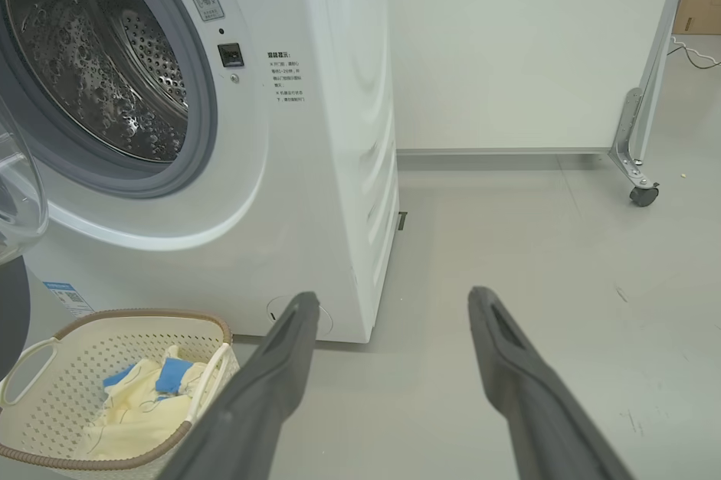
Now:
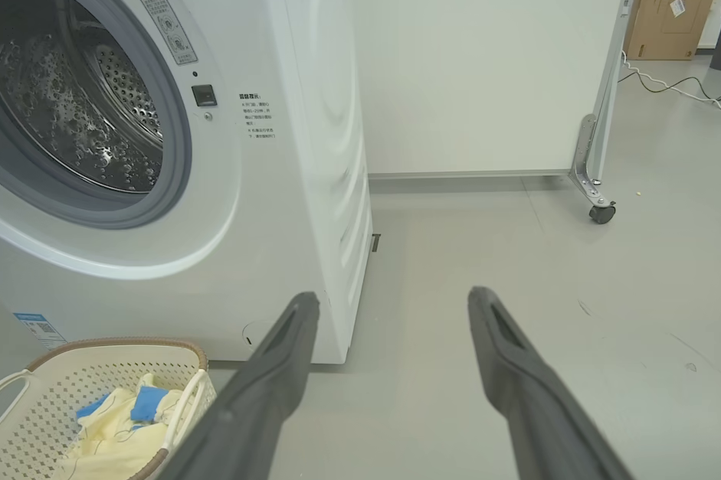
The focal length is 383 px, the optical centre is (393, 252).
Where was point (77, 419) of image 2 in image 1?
[104, 388]
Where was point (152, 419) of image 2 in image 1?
[176, 391]
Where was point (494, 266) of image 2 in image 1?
[526, 248]
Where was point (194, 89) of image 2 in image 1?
[221, 48]
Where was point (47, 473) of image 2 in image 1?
[75, 439]
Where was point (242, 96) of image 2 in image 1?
[271, 55]
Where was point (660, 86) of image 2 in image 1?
[708, 62]
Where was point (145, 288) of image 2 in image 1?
[170, 260]
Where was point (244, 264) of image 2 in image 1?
[269, 237]
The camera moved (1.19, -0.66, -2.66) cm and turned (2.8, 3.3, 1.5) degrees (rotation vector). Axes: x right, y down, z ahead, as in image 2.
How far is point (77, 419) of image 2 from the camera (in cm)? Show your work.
Same point in image 1: (104, 388)
Lens distortion: too large to triangulate
Estimated depth ≈ 60.1 cm
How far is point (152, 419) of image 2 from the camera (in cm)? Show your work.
Same point in image 1: (176, 391)
Lens distortion: small
Without the rotation = (176, 391) rotated by (-2.8, -3.3, -1.5) degrees = (145, 424)
Disparity in x = 145 − 152 = -7 px, too small to triangulate
Estimated depth ≈ 52.9 cm
